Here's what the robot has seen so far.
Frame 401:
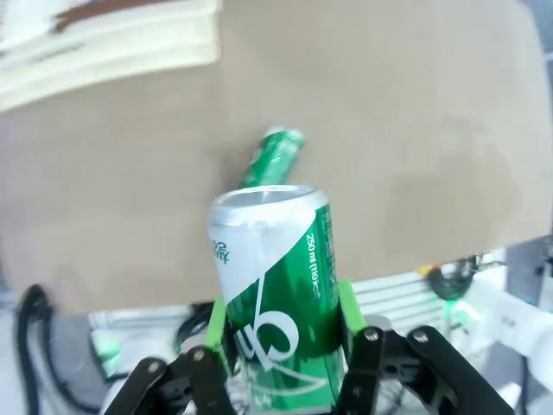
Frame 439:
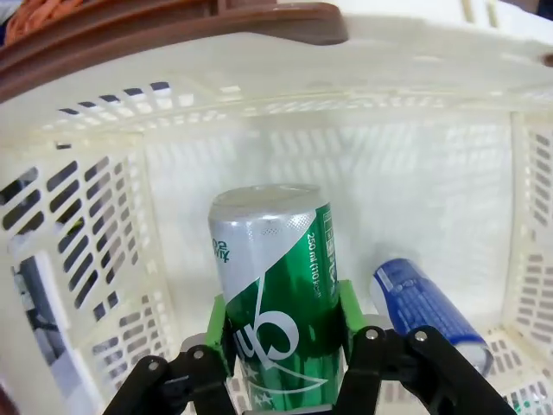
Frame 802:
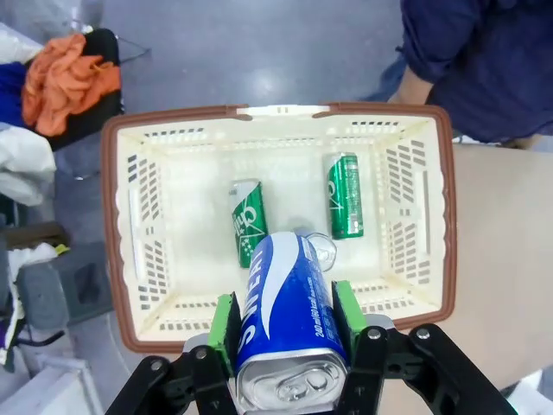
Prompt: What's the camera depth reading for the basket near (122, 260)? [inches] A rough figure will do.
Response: 11 in from the camera.

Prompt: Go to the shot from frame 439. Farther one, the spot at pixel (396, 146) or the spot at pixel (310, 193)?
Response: The spot at pixel (396, 146) is further.

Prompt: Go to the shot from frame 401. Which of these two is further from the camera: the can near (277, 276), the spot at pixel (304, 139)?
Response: The spot at pixel (304, 139) is the more distant one.

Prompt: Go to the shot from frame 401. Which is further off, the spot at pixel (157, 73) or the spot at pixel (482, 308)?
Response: Farther: the spot at pixel (482, 308)

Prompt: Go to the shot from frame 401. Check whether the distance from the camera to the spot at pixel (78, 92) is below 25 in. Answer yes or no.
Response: yes

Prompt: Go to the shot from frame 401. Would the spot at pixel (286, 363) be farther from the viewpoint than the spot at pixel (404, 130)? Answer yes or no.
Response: no

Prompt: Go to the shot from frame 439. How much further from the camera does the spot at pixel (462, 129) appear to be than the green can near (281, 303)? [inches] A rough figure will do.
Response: 5 in, approximately.

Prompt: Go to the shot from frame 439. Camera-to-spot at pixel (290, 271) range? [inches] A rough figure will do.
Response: About 4 in from the camera.

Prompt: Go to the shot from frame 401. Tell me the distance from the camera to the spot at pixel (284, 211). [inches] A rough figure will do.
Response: 4 in, roughly.

